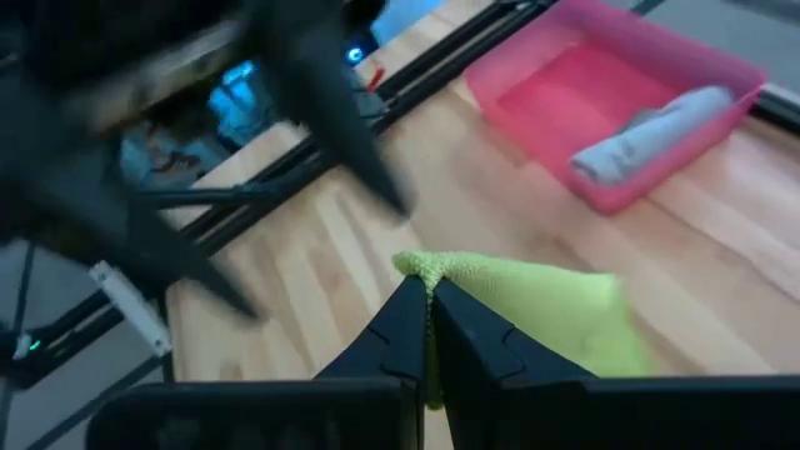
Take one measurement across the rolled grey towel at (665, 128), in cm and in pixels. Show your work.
Real size: about 15.8 cm
Edges: (585, 177), (729, 90)
Apparent size = sqrt((729 - 585)^2 + (177 - 90)^2) = 168 px
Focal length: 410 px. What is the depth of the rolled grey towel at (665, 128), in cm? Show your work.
Distance = focal length * real size / apparent size = 410 * 15.8 / 168 = 38.6 cm
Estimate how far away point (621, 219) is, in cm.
42.5
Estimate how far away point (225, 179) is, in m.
0.699
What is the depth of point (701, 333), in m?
0.351
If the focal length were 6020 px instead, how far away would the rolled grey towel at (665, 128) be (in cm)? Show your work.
Distance = focal length * real size / apparent size = 6020 * 15.8 / 168 = 566.2 cm
